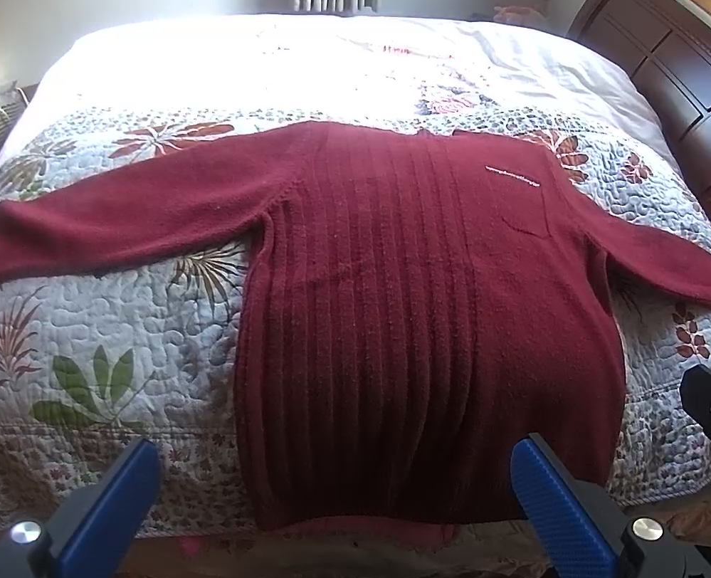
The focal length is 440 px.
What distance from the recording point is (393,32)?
3.903ft

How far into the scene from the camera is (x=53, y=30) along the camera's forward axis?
1496 mm

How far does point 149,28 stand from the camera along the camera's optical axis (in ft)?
3.84

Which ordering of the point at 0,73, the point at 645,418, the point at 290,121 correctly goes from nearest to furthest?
the point at 645,418
the point at 290,121
the point at 0,73

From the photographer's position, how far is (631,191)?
0.64m

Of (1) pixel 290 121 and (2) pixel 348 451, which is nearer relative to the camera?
(2) pixel 348 451

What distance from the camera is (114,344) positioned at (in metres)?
0.39

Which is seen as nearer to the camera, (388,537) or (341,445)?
(341,445)

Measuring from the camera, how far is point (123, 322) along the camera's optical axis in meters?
0.40

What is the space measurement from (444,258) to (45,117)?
3.702 ft

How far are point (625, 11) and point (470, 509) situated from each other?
1.73 metres

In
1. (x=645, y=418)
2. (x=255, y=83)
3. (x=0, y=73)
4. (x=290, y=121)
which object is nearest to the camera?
(x=645, y=418)

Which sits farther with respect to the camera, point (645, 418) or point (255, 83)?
point (255, 83)

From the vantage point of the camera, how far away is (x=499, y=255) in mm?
460

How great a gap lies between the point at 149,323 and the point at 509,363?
0.37 metres

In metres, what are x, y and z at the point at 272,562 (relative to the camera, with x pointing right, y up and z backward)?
(-0.112, -0.380, -0.514)

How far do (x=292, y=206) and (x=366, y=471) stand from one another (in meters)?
0.29

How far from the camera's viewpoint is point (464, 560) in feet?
1.81

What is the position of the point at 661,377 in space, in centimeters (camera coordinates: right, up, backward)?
(44.1, -12.0, -50.5)

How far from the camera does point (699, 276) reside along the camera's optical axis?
54.3 centimetres

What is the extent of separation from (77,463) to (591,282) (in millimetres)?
652

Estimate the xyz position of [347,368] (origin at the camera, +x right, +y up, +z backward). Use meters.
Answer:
(-0.007, -0.072, -0.391)

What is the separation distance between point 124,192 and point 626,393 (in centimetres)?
68.7
